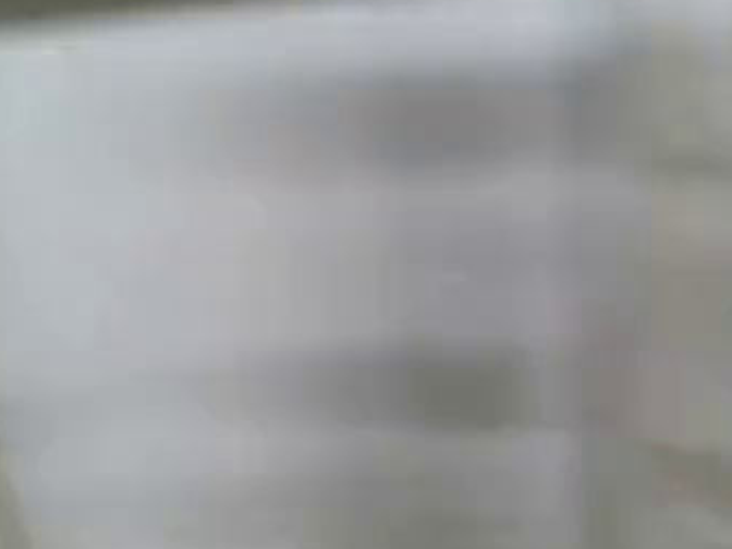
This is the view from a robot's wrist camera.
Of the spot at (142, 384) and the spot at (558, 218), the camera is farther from the spot at (142, 384).
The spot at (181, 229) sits 28.6 centimeters from the camera.
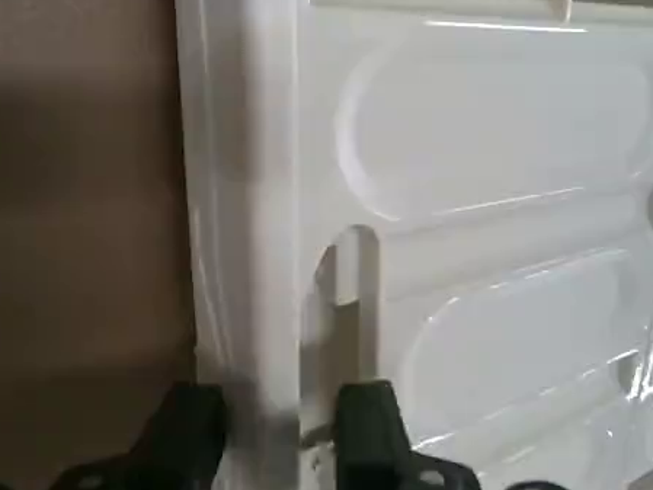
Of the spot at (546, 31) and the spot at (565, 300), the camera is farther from the spot at (565, 300).
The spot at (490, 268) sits 19.5 centimeters from the camera.
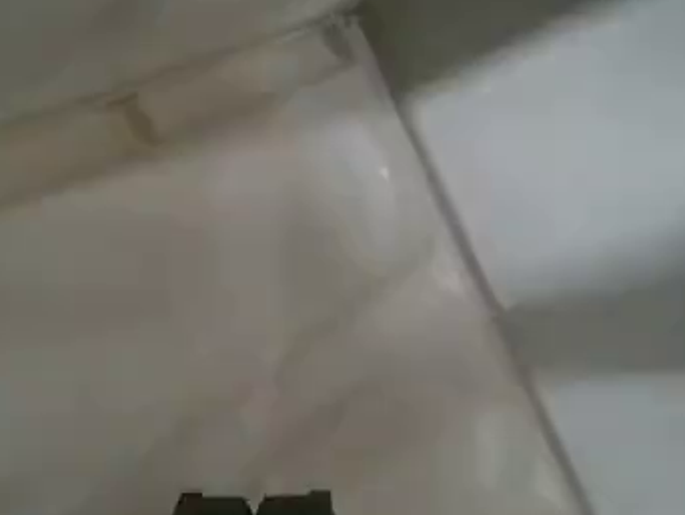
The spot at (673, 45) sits 20.3 centimeters from the camera.
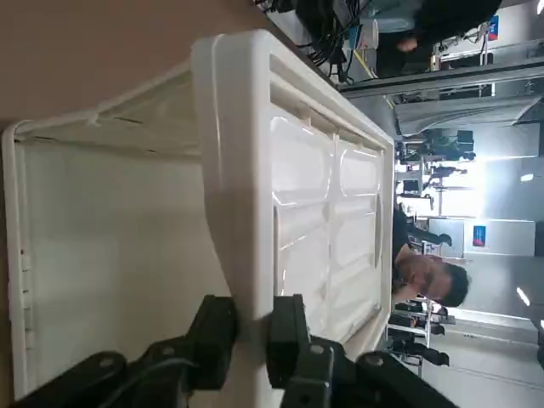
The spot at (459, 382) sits 569.6 centimeters from the camera.
